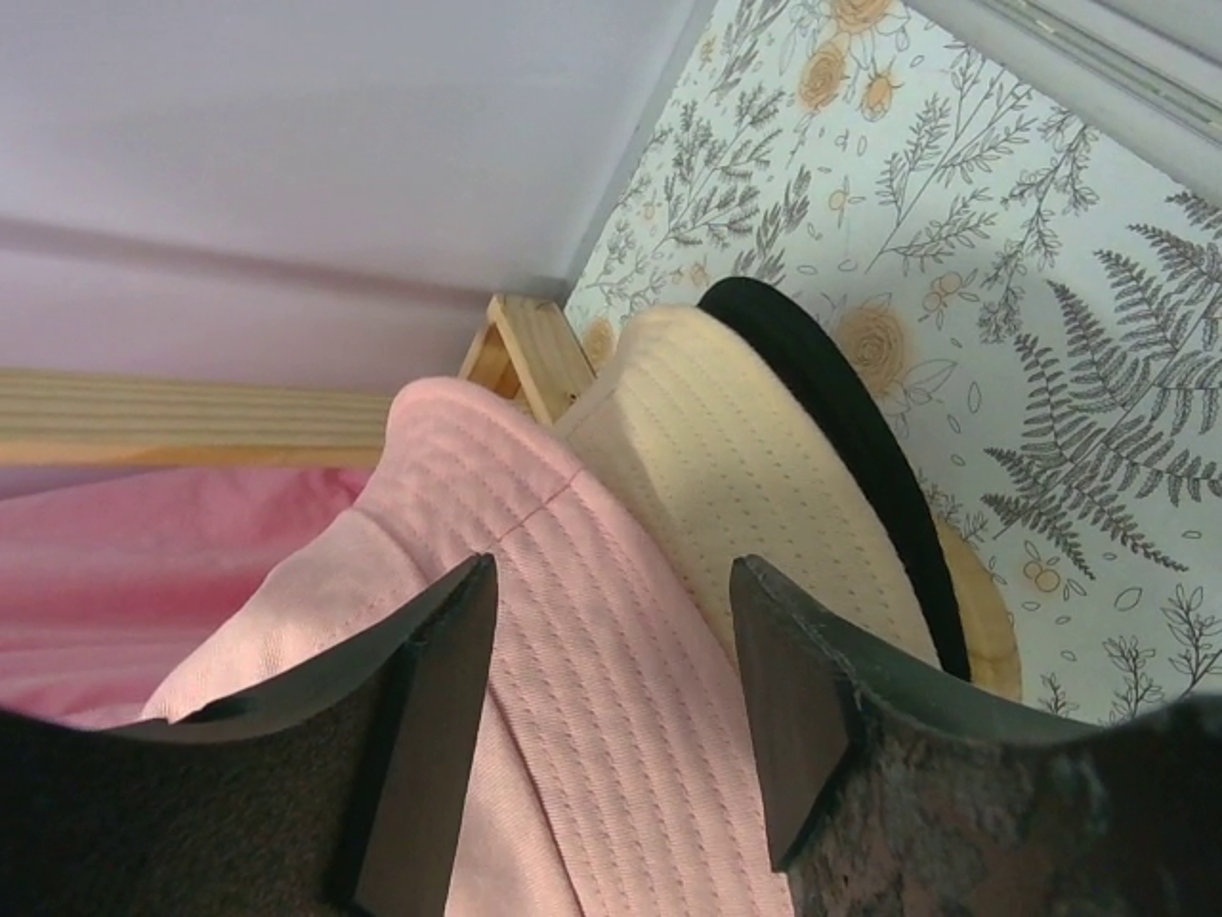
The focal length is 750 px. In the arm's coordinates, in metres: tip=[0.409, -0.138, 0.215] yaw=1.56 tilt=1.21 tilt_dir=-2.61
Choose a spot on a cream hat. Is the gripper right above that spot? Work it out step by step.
Cream hat: at (760, 457)
Going straight down, the gripper lands at: (1078, 535)
Gap right in the image ≈ 0.000 m
Gap up in the image ≈ 0.022 m
Image right, in the arm's axes = (cos(yaw), sin(yaw)) = (cos(1.56), sin(1.56)) = (0.011, 1.000)
Image up, in the arm's axes = (-sin(yaw), cos(yaw)) = (-1.000, 0.011)
Move = gap right × image right + gap up × image up = 0.000 × (0.011, 1.000) + 0.022 × (-1.000, 0.011) = (-0.022, 0.000) m
Target = tip + move = (0.409, -0.138) + (-0.022, 0.000) = (0.387, -0.138) m
Distance to move = √((-0.022)² + 0.000²) = 0.022 m
Lined up (within 0.02 m)? 0.022 ≥ 0.02, so no
